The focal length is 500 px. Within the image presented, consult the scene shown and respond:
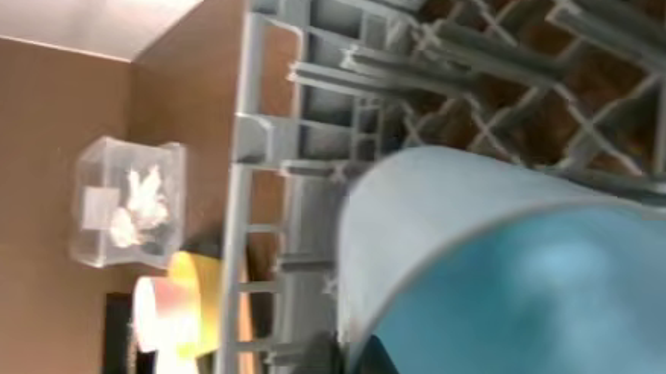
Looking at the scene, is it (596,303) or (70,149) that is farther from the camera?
(70,149)

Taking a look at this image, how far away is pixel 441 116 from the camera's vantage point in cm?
28.5

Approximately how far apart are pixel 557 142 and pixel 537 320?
0.393 ft

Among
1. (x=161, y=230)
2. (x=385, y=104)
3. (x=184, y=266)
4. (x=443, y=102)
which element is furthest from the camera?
(x=161, y=230)

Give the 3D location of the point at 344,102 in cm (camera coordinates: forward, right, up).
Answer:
(35.0, 0.8, 6.0)

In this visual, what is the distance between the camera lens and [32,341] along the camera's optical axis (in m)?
0.985

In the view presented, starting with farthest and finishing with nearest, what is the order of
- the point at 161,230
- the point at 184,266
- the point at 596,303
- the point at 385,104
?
1. the point at 161,230
2. the point at 184,266
3. the point at 385,104
4. the point at 596,303

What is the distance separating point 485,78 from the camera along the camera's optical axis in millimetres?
266

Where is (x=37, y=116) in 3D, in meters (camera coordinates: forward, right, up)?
(0.988, -0.588, 0.141)

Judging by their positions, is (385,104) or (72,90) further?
(72,90)

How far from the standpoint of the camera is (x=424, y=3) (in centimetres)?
31.1

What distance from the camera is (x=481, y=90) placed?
0.267 m

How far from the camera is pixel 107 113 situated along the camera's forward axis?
106.0cm

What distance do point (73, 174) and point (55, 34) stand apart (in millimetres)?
278

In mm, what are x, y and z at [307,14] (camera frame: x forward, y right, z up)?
(331, -17, 117)

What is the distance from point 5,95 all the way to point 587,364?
1.104 metres

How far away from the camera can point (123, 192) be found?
83.6 centimetres

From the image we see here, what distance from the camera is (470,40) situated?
0.632 feet

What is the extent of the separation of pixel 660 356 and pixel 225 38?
607 mm

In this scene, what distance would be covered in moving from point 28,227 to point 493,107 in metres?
0.998

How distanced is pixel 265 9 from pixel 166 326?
0.336 m

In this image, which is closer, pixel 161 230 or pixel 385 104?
pixel 385 104

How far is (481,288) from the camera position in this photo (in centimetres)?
15.2
